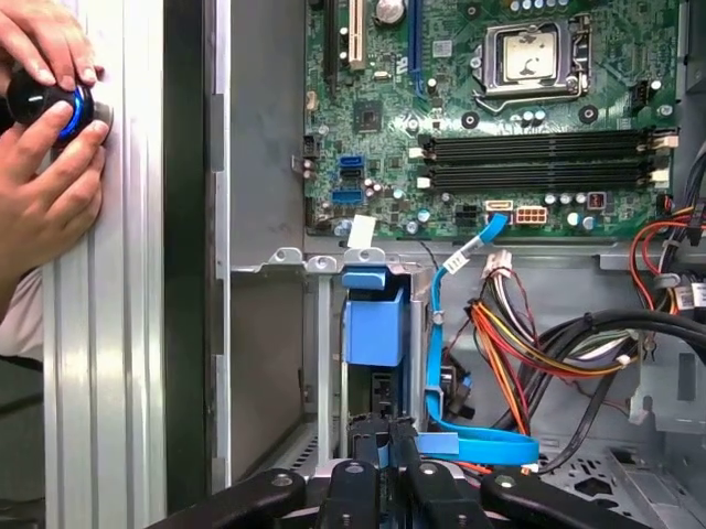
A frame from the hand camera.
<question>quick check: the point at column 267, row 381 or the point at column 181, row 133 closer to cam?</question>
<answer>point at column 181, row 133</answer>
<question>Checking: how far is the point at column 166, row 277 from my camera right now? Use inches. No need to be exact. Number only.</question>
<answer>7</answer>
<question>Camera-to-point at column 13, row 339 range? Use inches. No need to be exact. Number only.</question>
<answer>27</answer>
<question>From the camera, how far is the point at column 501, row 236? Use inches. No need to be exact. Number only.</question>
<answer>12</answer>
<question>From the camera, how far is the point at column 190, row 135? Use inches. No need to be exact. Number only.</question>
<answer>7</answer>
<question>I want to know how far the point at column 267, row 381 is from the point at column 166, row 277. Use inches. No need to be exact. Number only.</question>
<answer>5</answer>
<question>Let me know the depth of the point at column 117, row 198. Use inches. No need to be exact. Number only.</question>
<answer>16</answer>
